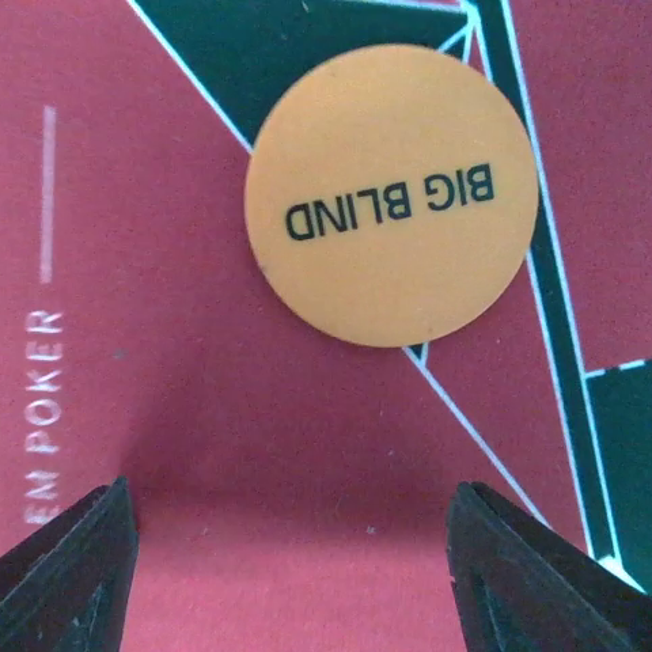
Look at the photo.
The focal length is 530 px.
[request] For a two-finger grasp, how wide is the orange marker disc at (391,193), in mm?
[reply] 49
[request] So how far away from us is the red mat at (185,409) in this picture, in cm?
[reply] 9.6
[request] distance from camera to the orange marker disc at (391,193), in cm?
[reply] 8.8
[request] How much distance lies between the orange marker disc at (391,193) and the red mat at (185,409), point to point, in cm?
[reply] 5.2
